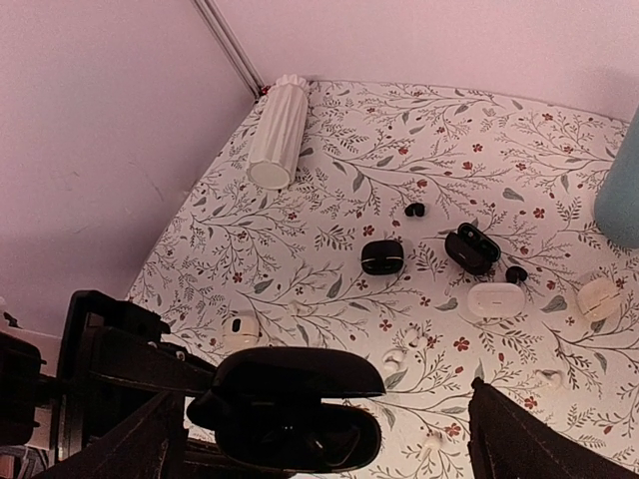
**Does the width of the white ribbed cylinder seen at (274, 154) exceed 10 centimetres?**
nope

**Which is more close to camera, the white ribbed cylinder seen at (274, 154) or the black earbud seen at (515, 273)?**
the black earbud

